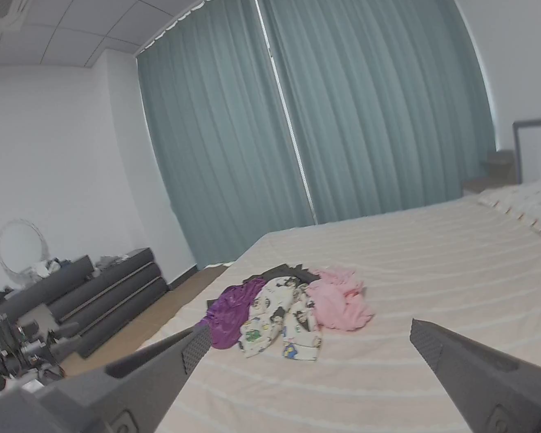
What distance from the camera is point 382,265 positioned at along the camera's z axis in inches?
28.36

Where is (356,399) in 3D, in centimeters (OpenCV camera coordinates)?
(15.1, 35.5, 30.3)

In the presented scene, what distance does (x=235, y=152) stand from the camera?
1.958 metres

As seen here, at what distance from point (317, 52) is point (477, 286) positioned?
1830 mm

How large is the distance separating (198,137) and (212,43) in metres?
0.948

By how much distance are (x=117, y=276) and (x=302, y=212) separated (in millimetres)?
1859

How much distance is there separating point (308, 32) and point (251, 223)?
1786 millimetres

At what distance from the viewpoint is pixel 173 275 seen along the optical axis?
234.9 centimetres

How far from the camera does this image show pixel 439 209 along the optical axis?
1.007 meters

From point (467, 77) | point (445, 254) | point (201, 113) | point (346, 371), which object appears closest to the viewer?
point (346, 371)

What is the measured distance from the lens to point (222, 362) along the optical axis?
528mm

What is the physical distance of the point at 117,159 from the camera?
2.032m

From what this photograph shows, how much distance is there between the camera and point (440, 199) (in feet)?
4.436

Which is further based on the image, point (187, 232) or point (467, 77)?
point (187, 232)

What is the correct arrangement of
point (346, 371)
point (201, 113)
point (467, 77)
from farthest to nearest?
1. point (201, 113)
2. point (467, 77)
3. point (346, 371)

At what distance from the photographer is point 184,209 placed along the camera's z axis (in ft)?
7.974

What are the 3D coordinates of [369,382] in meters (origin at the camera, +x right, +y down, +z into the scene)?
(0.189, 0.339, 0.324)

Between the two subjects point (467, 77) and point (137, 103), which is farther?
point (137, 103)

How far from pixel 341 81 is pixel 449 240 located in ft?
4.549

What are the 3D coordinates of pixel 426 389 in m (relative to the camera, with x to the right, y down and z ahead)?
(0.272, 0.322, 0.248)

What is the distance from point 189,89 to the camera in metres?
1.970

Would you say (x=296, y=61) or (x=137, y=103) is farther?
(x=137, y=103)

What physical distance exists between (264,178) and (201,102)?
3.383ft
